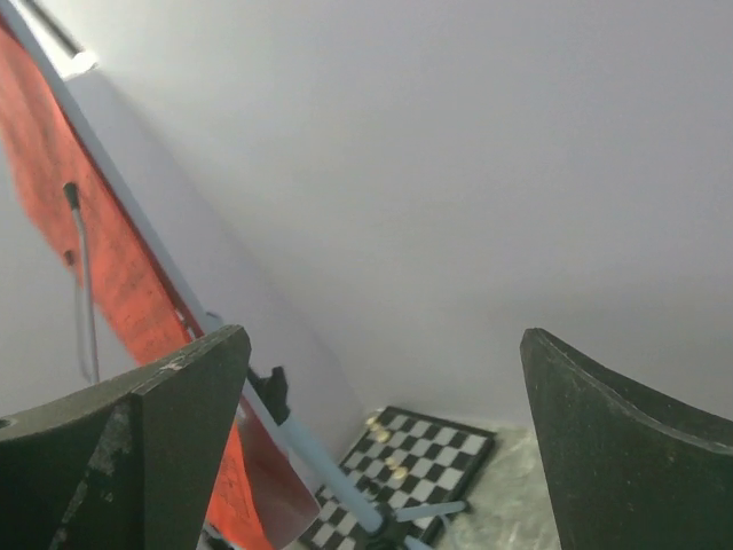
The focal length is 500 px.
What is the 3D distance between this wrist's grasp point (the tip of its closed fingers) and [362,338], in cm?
86.3

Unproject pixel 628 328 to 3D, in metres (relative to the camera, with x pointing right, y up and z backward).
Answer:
(0.324, -0.066, -0.591)

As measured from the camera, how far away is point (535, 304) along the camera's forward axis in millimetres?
661

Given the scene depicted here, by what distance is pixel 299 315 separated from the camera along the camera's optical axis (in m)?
1.106

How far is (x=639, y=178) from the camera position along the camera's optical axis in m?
0.472

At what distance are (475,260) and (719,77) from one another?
0.357 m

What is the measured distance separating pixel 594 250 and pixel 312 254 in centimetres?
52.3

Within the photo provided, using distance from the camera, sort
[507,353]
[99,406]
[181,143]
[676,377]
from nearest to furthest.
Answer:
[99,406] → [676,377] → [507,353] → [181,143]

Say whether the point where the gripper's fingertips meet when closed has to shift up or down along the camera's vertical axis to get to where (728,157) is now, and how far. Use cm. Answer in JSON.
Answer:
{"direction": "up", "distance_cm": 12.1}

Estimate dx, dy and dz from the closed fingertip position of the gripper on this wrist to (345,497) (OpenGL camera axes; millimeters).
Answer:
(-24, -188, -313)

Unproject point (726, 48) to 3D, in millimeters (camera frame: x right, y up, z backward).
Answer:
(285, 179, -369)

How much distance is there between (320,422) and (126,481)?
3.471 feet

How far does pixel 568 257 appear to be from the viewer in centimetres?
58.2

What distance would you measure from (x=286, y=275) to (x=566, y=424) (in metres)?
0.951

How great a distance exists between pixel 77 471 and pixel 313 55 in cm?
64.2

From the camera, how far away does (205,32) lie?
2.423 ft

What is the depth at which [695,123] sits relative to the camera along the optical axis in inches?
16.25

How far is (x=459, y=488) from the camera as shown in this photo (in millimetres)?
783

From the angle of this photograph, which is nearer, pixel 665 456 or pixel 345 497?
pixel 665 456

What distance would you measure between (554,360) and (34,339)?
90.9cm

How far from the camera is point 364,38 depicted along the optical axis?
0.574 m

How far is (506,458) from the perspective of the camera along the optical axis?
80.0 cm

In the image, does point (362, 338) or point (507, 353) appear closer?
point (507, 353)

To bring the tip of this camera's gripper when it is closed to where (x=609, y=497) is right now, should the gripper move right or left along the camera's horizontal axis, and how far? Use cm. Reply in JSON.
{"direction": "right", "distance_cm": 3.7}

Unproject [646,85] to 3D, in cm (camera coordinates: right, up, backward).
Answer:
(24.8, 16.8, -42.0)

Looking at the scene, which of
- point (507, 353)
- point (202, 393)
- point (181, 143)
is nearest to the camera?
point (202, 393)

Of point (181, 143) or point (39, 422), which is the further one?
point (181, 143)
